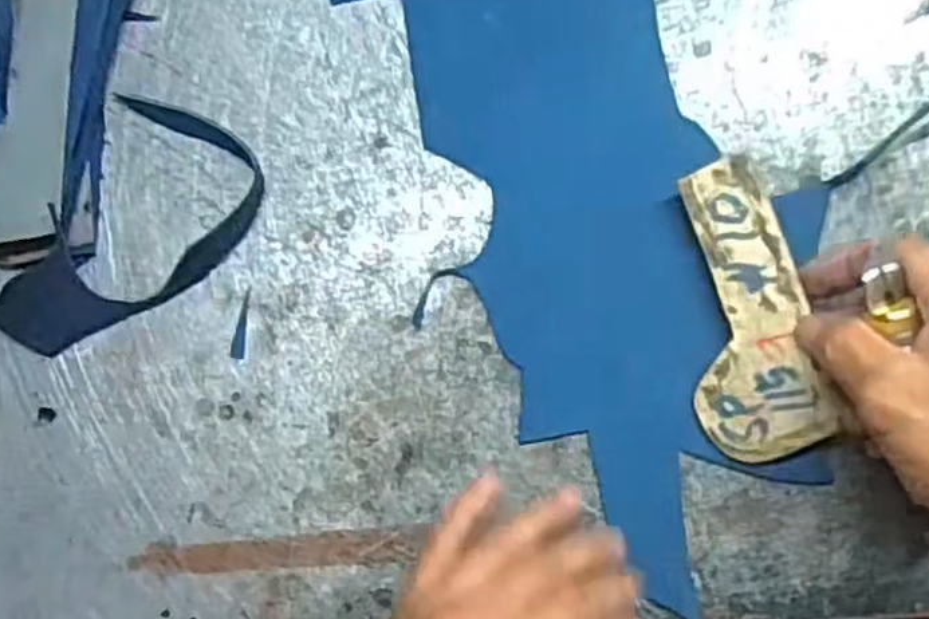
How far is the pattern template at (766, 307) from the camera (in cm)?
39.8
